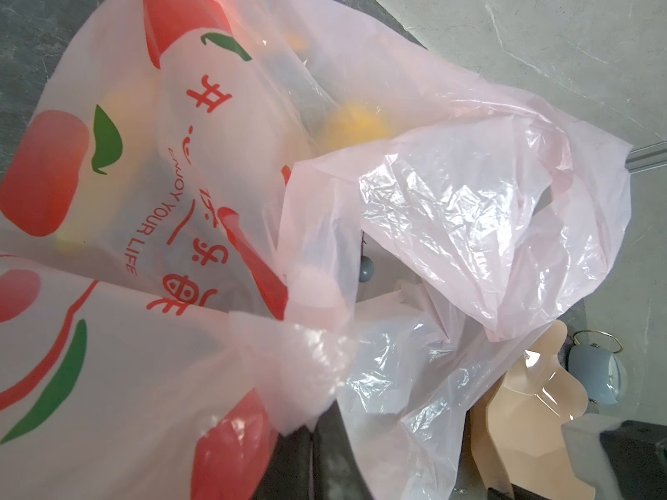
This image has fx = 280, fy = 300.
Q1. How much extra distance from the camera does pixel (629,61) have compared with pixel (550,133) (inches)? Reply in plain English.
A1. By about 12.6 inches.

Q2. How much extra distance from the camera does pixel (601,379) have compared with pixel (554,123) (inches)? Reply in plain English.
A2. By about 13.9 inches.

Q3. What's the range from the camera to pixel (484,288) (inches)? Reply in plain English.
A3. About 5.2 inches from the camera.

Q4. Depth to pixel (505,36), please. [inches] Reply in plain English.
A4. Roughly 17.0 inches.

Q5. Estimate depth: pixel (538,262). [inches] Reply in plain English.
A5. Roughly 5.7 inches from the viewpoint.

